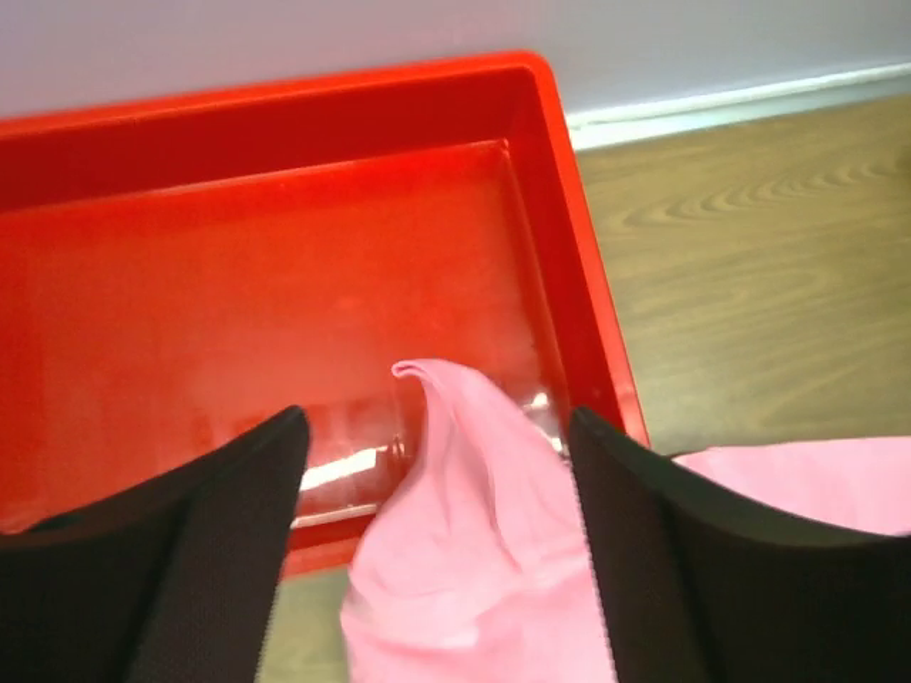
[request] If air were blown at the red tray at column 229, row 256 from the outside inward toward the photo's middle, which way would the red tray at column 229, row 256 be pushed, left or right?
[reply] right
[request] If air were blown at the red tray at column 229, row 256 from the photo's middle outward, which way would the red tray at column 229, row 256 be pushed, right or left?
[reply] left
